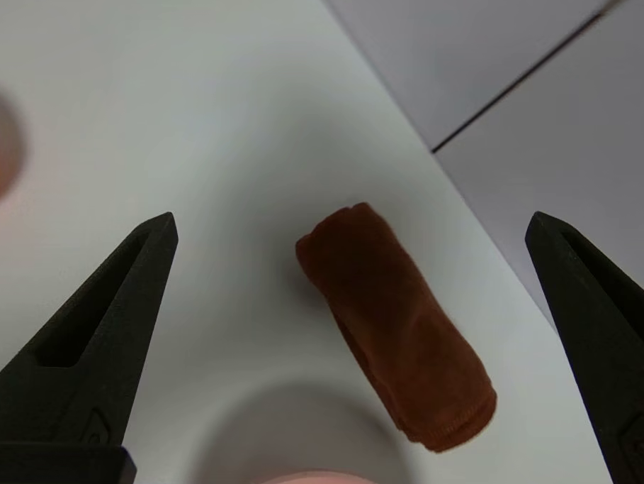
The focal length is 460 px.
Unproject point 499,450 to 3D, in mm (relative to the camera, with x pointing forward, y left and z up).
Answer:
(331, -128, -150)

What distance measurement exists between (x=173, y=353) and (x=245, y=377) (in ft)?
0.157

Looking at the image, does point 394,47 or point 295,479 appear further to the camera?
point 394,47

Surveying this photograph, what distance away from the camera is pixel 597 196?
0.278 meters

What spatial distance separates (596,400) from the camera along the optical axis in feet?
0.290

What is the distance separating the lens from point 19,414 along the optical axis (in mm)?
63

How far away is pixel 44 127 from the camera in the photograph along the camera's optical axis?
0.965 feet

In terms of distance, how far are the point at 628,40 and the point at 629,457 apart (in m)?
0.221

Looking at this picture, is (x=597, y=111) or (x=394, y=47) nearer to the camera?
(x=597, y=111)

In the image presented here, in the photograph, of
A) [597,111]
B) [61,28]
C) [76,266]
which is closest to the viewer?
[597,111]

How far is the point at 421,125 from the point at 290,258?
152 millimetres

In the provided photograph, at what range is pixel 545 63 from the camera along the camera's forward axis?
0.263m

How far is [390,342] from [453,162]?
163mm

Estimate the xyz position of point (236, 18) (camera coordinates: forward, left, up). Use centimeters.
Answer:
(35.1, 6.6, 17.1)

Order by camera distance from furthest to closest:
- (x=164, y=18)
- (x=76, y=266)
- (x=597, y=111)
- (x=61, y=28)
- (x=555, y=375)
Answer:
(x=555, y=375) > (x=164, y=18) > (x=61, y=28) > (x=76, y=266) > (x=597, y=111)

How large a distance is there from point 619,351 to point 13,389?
9.9 centimetres

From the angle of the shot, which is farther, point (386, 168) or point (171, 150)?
point (386, 168)

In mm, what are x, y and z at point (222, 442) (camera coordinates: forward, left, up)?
(281, 62, -124)

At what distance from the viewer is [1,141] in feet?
0.934

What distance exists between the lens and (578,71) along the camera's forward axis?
0.823 ft

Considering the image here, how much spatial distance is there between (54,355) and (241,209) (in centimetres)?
24.6

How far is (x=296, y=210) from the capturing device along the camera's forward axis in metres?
0.329

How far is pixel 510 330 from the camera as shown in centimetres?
35.6
